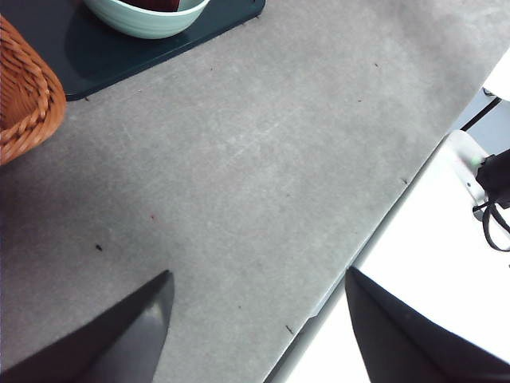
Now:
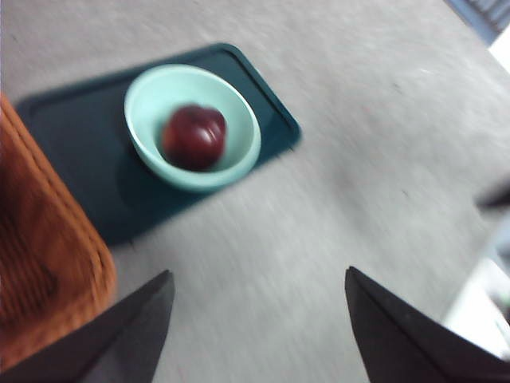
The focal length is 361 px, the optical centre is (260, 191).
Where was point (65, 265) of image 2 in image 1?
[11, 100]
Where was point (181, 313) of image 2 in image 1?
[150, 167]
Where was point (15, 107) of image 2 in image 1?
out of view
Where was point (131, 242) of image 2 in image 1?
[86, 99]
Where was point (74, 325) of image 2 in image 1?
[25, 144]
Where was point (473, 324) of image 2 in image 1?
[444, 184]
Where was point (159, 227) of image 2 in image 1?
[116, 85]
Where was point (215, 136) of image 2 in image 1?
out of view
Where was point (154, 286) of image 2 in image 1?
on the gripper
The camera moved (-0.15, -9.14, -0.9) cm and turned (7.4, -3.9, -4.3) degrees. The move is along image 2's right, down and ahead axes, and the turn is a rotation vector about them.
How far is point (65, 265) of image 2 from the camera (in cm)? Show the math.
Same point in image 1: (11, 100)
Lens distortion: small
With the camera's turn undone = (11, 100) rotated by (-7.4, 3.9, 4.3) degrees = (57, 135)
Shift in y = 135 - 265 = -130 px
Pixels from centre = 135 - 191 = -56 px
Depth = (focal length × move down - pixels from centre × move ahead) / shift = (361 × (-9.14) - (-56) × (-0.9)) / (-130) = (-3299.54 - 50.4) / (-130) = -3349.94 / (-130) = 25.8 cm
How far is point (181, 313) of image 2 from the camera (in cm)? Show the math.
Same point in image 1: (150, 167)
Lens distortion: small
With the camera's turn undone = (150, 167) rotated by (-7.4, 3.9, 4.3) degrees = (177, 207)
Shift in y = 207 - 313 = -106 px
Pixels from centre = 207 - 191 = 16 px
Depth = (focal length × move down - pixels from centre × move ahead) / shift = (361 × (-9.14) - 16 × (-0.9)) / (-106) = (-3299.54 - (-14.4)) / (-106) = -3285.14 / (-106) = 31.0 cm
